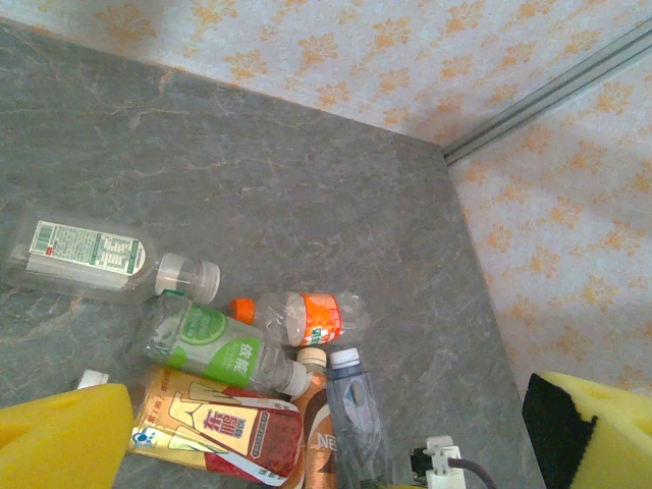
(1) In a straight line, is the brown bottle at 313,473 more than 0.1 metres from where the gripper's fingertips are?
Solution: Yes
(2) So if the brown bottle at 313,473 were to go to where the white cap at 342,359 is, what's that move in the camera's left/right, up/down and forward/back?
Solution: 0.03 metres to the right, 0.07 metres up, 0.10 metres forward
